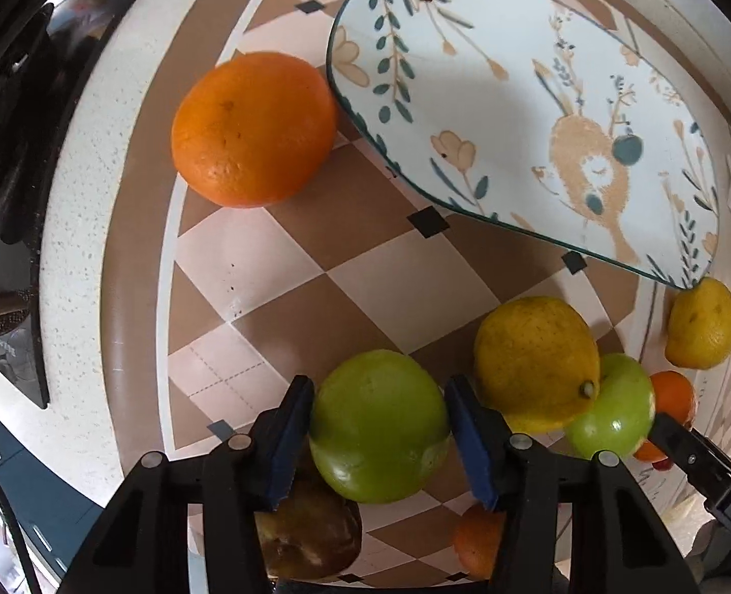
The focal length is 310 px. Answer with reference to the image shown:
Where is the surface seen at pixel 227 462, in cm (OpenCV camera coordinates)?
(-3.5, 4.2, 6.6)

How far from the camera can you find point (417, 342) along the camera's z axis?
13.8 cm

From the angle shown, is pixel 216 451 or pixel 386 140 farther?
pixel 386 140

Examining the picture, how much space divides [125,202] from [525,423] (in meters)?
0.212

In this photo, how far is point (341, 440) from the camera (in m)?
0.089

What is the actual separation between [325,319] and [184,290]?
0.071 m

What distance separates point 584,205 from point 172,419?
0.805 ft

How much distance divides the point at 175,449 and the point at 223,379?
0.064 meters

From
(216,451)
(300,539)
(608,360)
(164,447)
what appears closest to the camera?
(216,451)

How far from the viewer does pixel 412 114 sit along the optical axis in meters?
0.117

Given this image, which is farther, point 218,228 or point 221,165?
point 218,228

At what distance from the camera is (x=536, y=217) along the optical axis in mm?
112

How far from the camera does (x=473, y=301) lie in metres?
0.136

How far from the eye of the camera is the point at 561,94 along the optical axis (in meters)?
0.118

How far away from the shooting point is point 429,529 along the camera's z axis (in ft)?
0.496

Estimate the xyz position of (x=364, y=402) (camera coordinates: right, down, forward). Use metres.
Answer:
(0.000, 0.032, 0.089)

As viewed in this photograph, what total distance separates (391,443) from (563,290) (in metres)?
0.116

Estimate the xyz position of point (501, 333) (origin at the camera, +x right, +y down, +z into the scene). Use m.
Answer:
(0.049, 0.013, 0.105)

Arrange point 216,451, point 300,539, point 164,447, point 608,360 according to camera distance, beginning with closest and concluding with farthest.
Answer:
point 216,451 → point 300,539 → point 608,360 → point 164,447

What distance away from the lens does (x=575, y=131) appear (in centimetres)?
12.1

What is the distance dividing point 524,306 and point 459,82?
10.7 centimetres

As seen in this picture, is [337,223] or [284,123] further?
[337,223]

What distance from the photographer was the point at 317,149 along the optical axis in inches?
3.89
